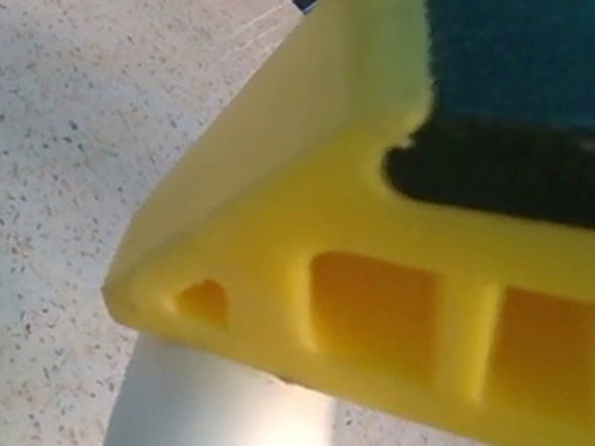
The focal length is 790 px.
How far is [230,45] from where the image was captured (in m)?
0.47

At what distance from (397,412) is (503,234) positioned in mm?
19

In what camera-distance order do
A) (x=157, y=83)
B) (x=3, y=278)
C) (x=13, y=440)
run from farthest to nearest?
(x=157, y=83), (x=3, y=278), (x=13, y=440)

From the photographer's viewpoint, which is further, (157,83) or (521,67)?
(157,83)

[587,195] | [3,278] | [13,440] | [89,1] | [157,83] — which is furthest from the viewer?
[157,83]

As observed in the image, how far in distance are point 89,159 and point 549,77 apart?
0.26 m

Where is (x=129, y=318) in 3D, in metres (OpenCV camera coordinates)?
(-0.015, 0.008, 0.067)

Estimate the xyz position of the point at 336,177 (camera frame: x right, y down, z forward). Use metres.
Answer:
(0.002, -0.003, 0.049)

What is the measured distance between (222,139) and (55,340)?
182mm

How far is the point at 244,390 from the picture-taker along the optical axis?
0.07 metres

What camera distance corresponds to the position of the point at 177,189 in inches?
2.65

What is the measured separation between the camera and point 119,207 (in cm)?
29.2

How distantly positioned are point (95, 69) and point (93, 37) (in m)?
0.02

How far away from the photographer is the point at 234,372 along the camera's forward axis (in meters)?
0.07

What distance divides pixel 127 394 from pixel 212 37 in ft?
1.31

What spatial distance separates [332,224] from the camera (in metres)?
0.05

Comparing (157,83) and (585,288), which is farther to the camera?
(157,83)

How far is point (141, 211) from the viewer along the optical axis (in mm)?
73

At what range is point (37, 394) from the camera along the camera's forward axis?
0.21 meters

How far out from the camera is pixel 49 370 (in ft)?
0.73

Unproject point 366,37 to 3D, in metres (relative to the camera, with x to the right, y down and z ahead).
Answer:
(0.005, -0.012, 0.055)
